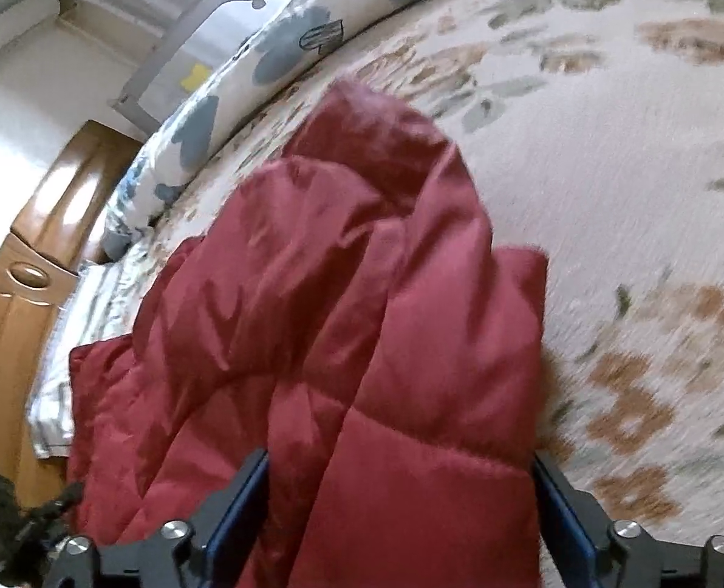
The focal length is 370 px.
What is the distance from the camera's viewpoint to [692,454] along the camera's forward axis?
0.086 meters

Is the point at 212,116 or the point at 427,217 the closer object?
the point at 427,217

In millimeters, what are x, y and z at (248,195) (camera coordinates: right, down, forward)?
(-57, -51, 178)

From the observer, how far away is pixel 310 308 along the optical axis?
13.0cm

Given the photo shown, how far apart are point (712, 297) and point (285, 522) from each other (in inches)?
7.47

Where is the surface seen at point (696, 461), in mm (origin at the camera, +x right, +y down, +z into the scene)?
(120, 55, 83)

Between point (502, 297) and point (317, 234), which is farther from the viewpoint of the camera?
point (317, 234)

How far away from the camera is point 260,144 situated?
0.653 metres

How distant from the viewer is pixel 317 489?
0.103m

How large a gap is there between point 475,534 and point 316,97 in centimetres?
65.6

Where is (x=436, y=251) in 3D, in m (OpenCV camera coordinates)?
(0.023, -0.014, 0.116)

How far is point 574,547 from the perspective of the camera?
0.200 ft

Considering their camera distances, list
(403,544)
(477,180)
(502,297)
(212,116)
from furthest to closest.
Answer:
1. (212,116)
2. (477,180)
3. (502,297)
4. (403,544)

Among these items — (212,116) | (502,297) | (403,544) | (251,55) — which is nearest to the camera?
(403,544)

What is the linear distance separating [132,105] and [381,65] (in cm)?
162.0

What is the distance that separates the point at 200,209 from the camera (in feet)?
2.359

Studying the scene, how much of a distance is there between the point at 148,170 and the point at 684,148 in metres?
1.242

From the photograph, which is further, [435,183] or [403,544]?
[435,183]

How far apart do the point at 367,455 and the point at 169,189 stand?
1113 mm

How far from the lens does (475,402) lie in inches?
3.48

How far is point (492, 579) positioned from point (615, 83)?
1.024ft

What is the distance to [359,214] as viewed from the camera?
0.137 meters

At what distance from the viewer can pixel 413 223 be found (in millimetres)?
126
